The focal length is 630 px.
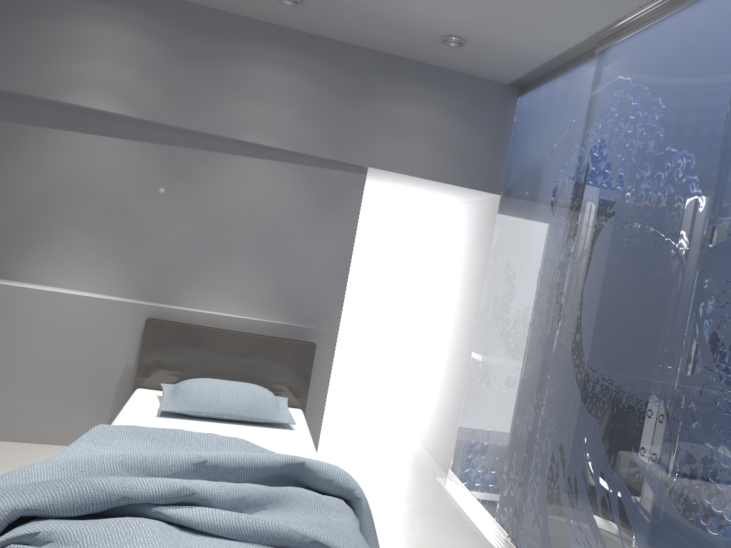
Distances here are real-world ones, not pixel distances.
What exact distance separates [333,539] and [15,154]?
3.08 m

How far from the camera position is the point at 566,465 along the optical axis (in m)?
2.94

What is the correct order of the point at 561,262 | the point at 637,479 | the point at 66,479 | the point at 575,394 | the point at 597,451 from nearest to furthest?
the point at 66,479 < the point at 637,479 < the point at 597,451 < the point at 575,394 < the point at 561,262

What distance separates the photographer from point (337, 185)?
414 cm

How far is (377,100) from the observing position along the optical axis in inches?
163

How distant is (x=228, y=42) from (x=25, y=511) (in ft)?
9.78

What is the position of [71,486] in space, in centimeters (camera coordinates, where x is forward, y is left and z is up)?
(188, 87, -63)

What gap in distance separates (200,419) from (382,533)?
1.12m

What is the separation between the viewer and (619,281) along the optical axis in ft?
9.11

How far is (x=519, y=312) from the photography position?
3.75 metres

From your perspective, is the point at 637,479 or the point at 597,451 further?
the point at 597,451

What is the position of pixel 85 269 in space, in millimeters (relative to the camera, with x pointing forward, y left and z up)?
(3879, 1717, 28)

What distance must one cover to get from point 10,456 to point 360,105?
114 inches

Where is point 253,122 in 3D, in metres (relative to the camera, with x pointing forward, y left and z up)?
(3.96, 0.70, 0.95)

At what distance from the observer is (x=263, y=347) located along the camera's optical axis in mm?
3888

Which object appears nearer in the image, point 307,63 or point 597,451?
point 597,451

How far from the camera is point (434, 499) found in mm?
3949

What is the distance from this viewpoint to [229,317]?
398 centimetres

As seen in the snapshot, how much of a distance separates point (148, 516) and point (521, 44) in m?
3.03

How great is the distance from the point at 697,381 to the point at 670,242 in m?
0.58

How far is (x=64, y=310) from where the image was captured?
369 cm

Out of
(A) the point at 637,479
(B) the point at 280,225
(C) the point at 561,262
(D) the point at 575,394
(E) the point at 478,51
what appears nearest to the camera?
(A) the point at 637,479

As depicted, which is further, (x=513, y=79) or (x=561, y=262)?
(x=513, y=79)
